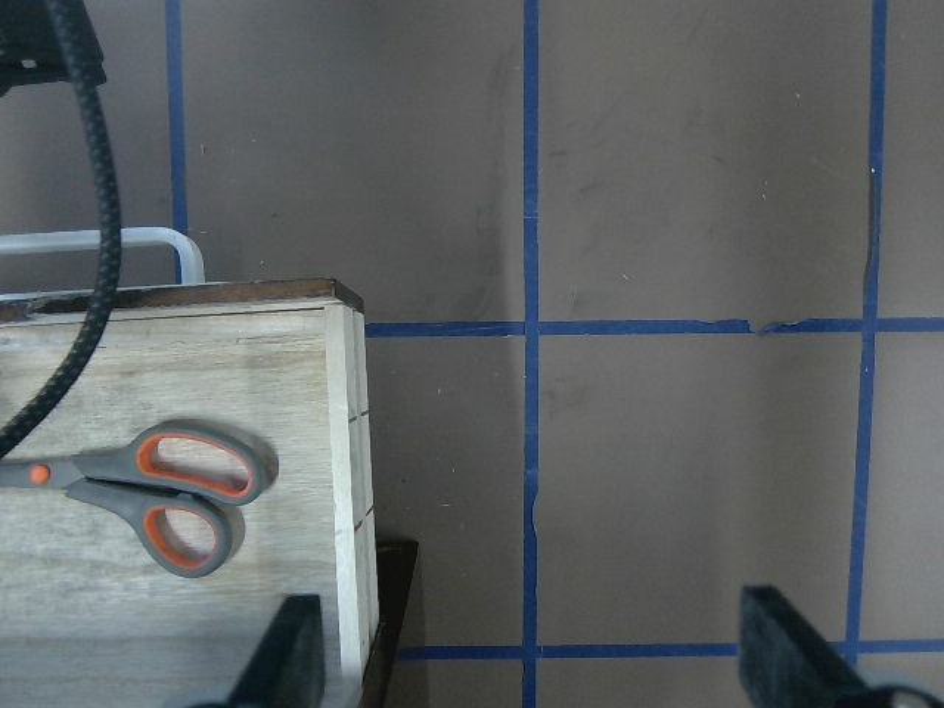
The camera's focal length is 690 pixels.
Input: Where does the scissors sit, left or right, with respect to the gripper?
Output: left
Input: How far does the arm still need to advance before the fingertips are even with the scissors?
Output: 7.9 inches
